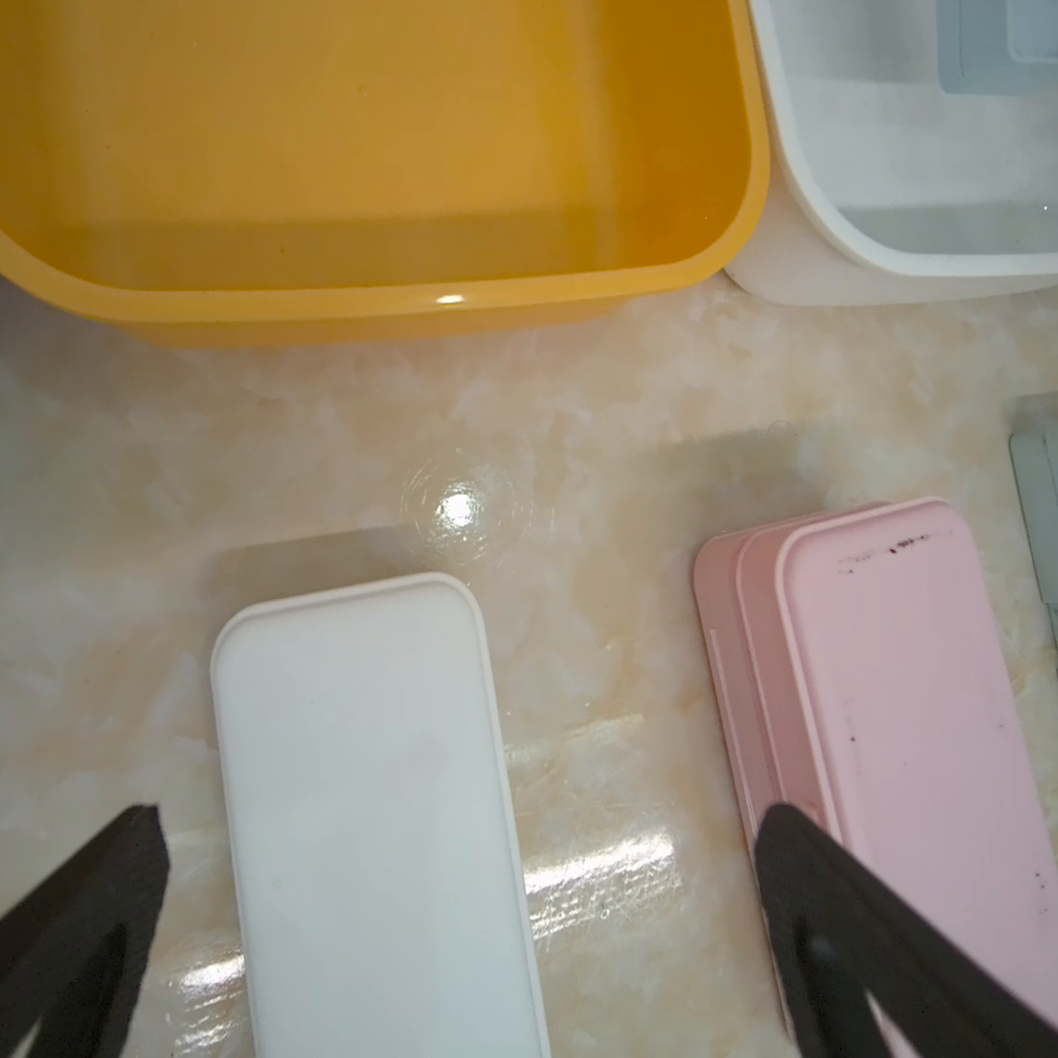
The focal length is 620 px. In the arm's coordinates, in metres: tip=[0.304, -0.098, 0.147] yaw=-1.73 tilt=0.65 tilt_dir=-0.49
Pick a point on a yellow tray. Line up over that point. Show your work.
Yellow tray: pixel (236, 150)
Spot straight below the gripper: (386, 711)
Offset right in the image ≈ -0.056 m
Offset up in the image ≈ 0.192 m
Image right, in the arm's axes = (cos(yaw), sin(yaw)) = (cos(-1.73), sin(-1.73)) = (-0.159, -0.987)
Image up, in the arm's axes = (-sin(yaw), cos(yaw)) = (0.987, -0.159)
Move = offset right · image right + offset up · image up = -0.056 · (-0.159, -0.987) + 0.192 · (0.987, -0.159) = (0.198, 0.025) m
Target = tip + move = (0.304, -0.098) + (0.198, 0.025) = (0.502, -0.073) m
Length of the move = √(0.198² + 0.025²) = 0.200 m
Already lined up (within 0.02 m)? 0.200 ≥ 0.02, so no
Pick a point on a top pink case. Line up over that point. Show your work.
Top pink case: pixel (866, 704)
Spot straight below the gripper: (386, 711)
Offset right in the image ≈ 0.157 m
Offset up in the image ≈ -0.001 m
Image right, in the arm's axes = (cos(yaw), sin(yaw)) = (cos(-1.73), sin(-1.73)) = (-0.159, -0.987)
Image up, in the arm's axes = (-sin(yaw), cos(yaw)) = (0.987, -0.159)
Move = offset right · image right + offset up · image up = 0.157 · (-0.159, -0.987) + (-0.001) · (0.987, -0.159) = (-0.026, -0.155) m
Target = tip + move = (0.304, -0.098) + (-0.026, -0.155) = (0.278, -0.253) m
Length of the move = √((-0.026)² + (-0.155)²) = 0.157 m
Already lined up (within 0.02 m)? 0.157 ≥ 0.02, so no
